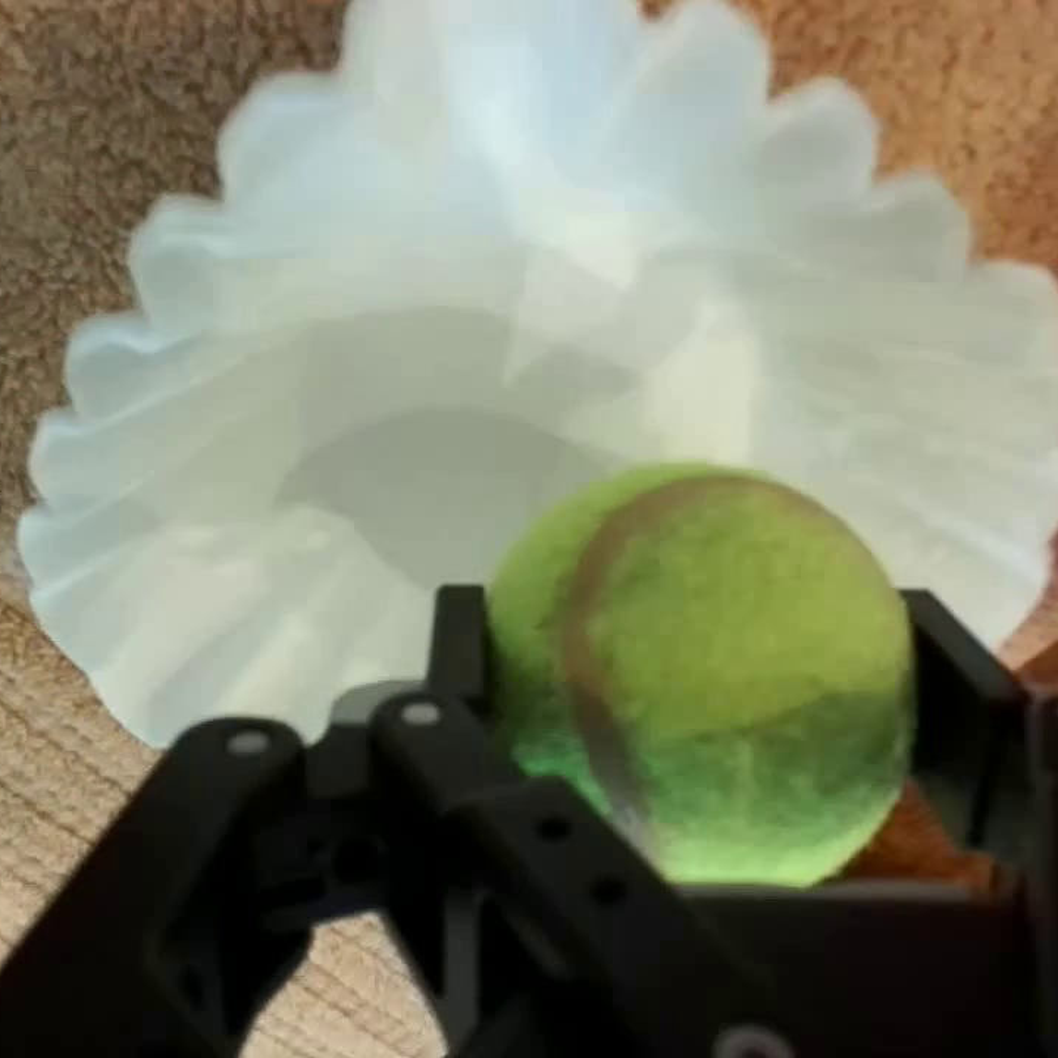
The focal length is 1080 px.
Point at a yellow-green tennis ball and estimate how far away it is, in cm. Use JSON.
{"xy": [720, 660], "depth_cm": 13.6}
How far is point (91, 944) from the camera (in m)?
0.087
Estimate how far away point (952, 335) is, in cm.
15.4
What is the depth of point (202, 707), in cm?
19.0
